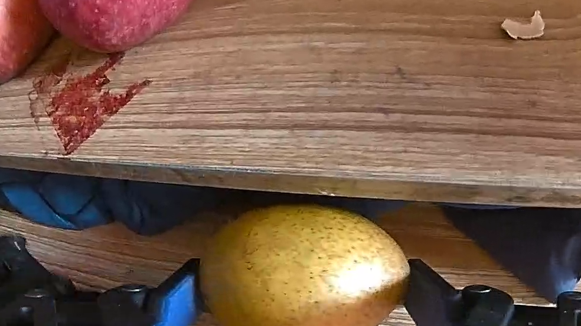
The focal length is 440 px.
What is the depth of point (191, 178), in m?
0.14
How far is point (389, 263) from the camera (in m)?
0.13
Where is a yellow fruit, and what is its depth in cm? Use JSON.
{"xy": [297, 282], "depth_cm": 12.4}
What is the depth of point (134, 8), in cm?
13.7
